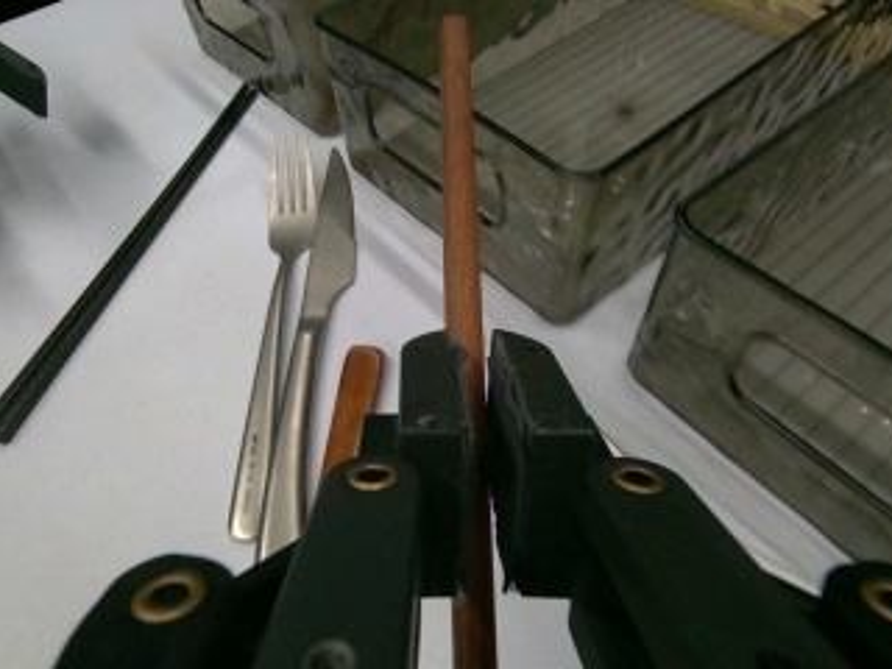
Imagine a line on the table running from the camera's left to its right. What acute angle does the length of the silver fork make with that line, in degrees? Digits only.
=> 84
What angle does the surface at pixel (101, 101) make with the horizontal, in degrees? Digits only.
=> 0
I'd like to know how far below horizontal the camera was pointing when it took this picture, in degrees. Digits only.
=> 54
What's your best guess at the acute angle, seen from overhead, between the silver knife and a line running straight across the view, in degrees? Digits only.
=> 90
